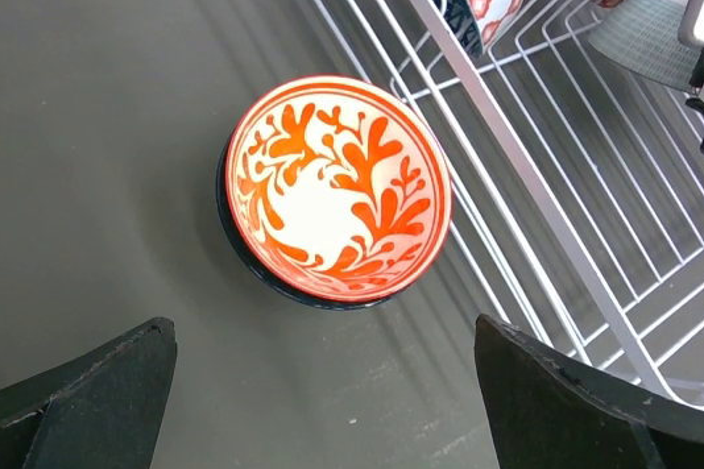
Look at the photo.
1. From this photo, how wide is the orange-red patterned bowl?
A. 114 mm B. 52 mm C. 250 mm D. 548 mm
A. 114 mm
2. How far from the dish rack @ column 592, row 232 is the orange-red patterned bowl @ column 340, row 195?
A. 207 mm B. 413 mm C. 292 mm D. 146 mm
A. 207 mm
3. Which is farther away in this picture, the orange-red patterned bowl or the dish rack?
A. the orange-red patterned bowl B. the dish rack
B. the dish rack
